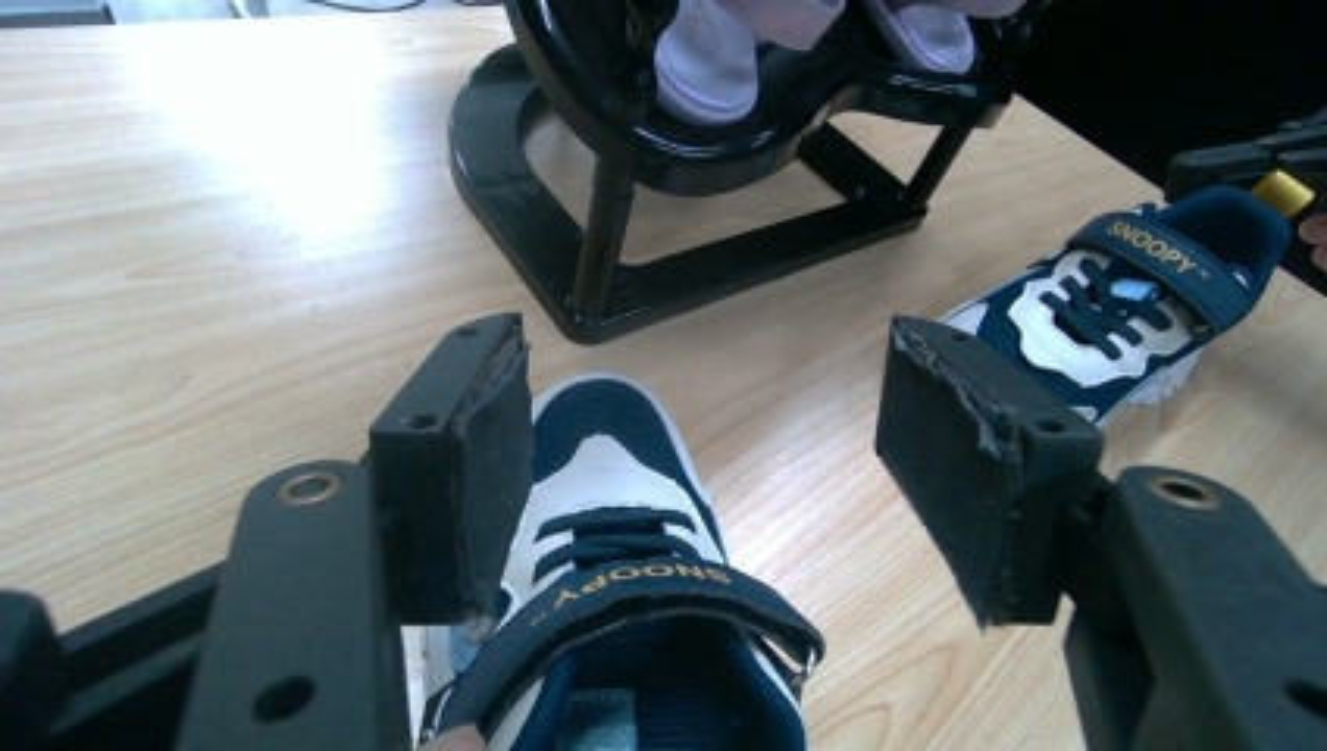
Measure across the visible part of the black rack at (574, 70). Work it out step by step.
Real span ~ 28.7 cm
Edges: (455, 172), (946, 172)
Span in pixels = 946 - 455 = 491 px
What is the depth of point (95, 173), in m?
0.304
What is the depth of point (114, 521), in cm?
21.4
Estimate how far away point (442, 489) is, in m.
0.077
